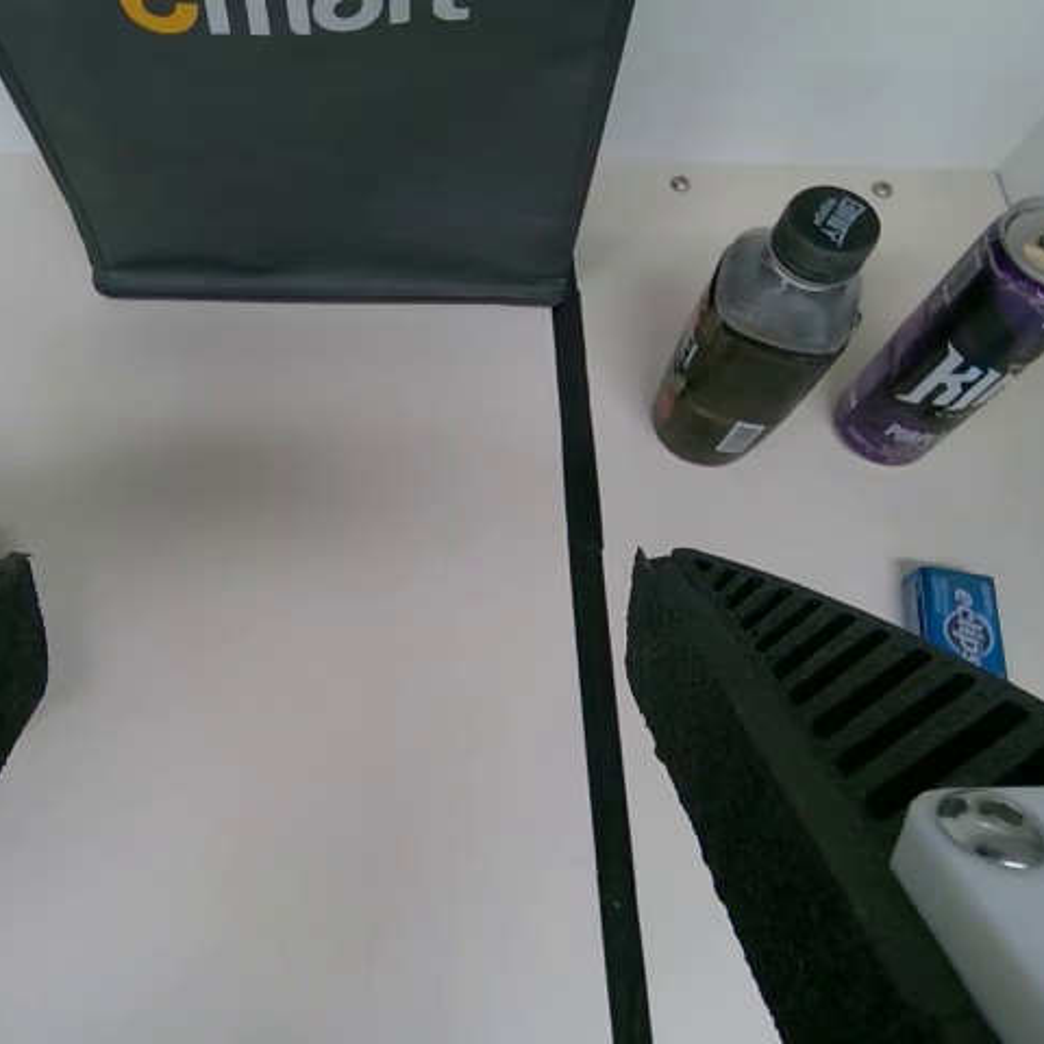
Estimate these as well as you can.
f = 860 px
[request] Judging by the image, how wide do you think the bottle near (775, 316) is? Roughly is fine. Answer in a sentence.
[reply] From the image, the width of the bottle near (775, 316) is estimated at 6 cm.
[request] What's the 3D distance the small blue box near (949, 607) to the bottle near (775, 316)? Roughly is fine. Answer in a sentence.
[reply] The bottle near (775, 316) lies at a distance from the small blue box near (949, 607) of about 19 cm.
